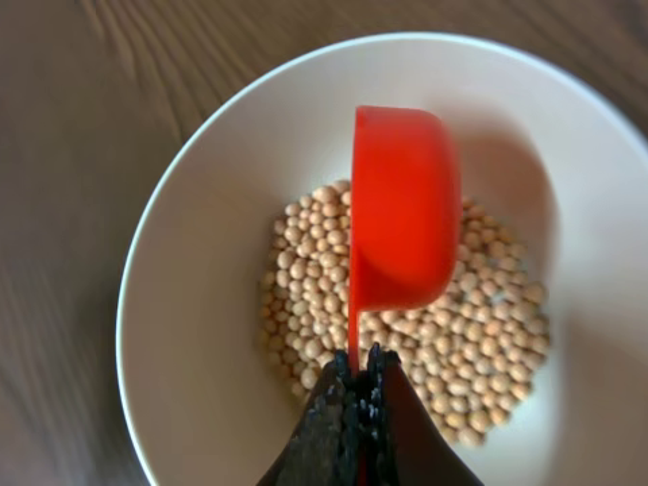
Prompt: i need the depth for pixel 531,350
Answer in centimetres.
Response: about 15.6 centimetres

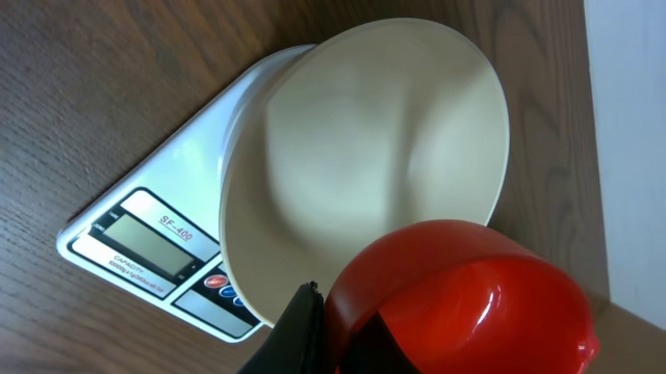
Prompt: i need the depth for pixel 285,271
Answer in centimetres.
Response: about 20.4 centimetres

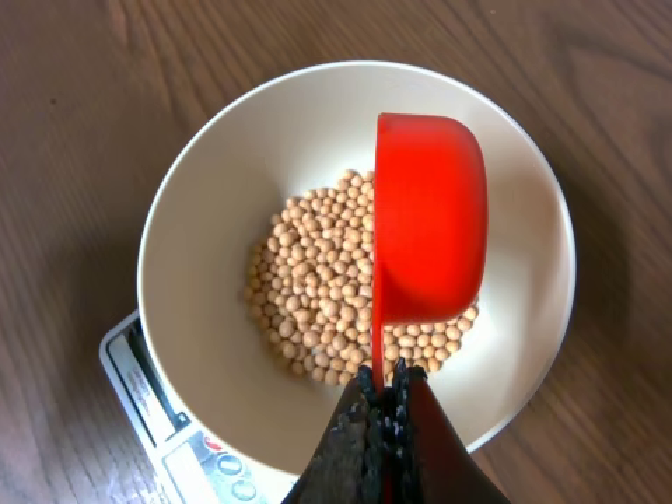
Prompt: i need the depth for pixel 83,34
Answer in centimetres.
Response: about 36.2 centimetres

